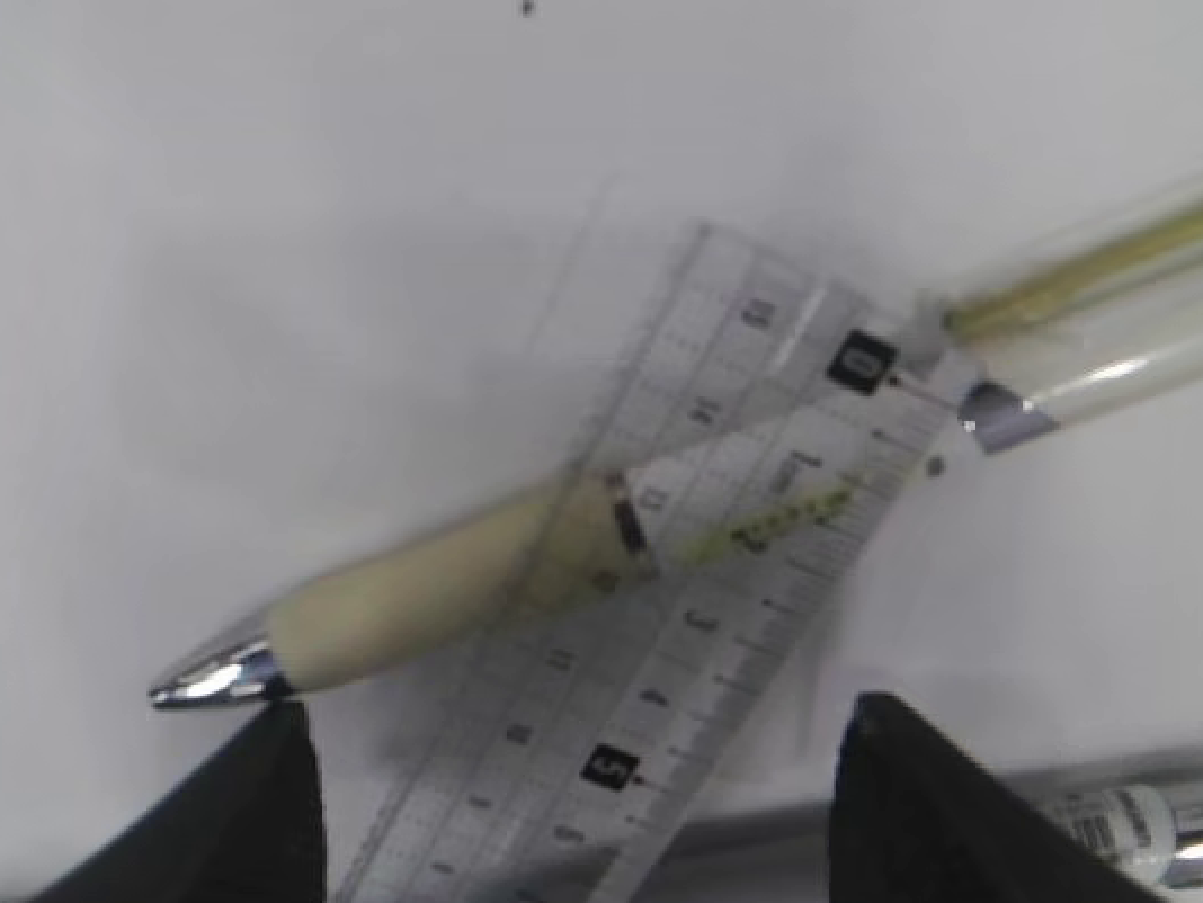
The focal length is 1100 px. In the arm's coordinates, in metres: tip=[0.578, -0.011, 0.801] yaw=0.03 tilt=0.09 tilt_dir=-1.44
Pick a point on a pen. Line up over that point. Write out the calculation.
Pen: pixel (469, 591)
Going straight down, the gripper lands at: (573, 731)
Gap right in the picture ≈ -0.010 m
Gap up in the picture ≈ 0.018 m
Picture right, in the arm's axes = (cos(yaw), sin(yaw)) = (cos(0.03), sin(0.03)) = (1.000, 0.030)
Picture up, in the arm's axes = (-sin(yaw), cos(yaw)) = (-0.030, 1.000)
Move = gap right × picture right + gap up × picture up = -0.010 × (1.000, 0.030) + 0.018 × (-0.030, 1.000) = (-0.011, 0.018) m
Target = tip + move = (0.578, -0.011) + (-0.011, 0.018) = (0.567, 0.007) m
Length of the move = √((-0.011)² + 0.018²) = 0.021 m
Lined up already (within 0.02 m)? 0.021 ≥ 0.02, so no
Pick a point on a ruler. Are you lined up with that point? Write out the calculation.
Ruler: pixel (692, 678)
Going straight down, the gripper lands at: (573, 731)
Gap right in the picture ≈ 0.012 m
Gap up in the picture ≈ 0.011 m
Picture right, in the arm's axes = (cos(yaw), sin(yaw)) = (cos(0.03), sin(0.03)) = (1.000, 0.030)
Picture up, in the arm's axes = (-sin(yaw), cos(yaw)) = (-0.030, 1.000)
Move = gap right × picture right + gap up × picture up = 0.012 × (1.000, 0.030) + 0.011 × (-0.030, 1.000) = (0.012, 0.011) m
Target = tip + move = (0.578, -0.011) + (0.012, 0.011) = (0.590, 0.000) m
Length of the move = √(0.012² + 0.011²) = 0.016 m
Lined up (within 0.02 m)? 0.016 < 0.02, so yes
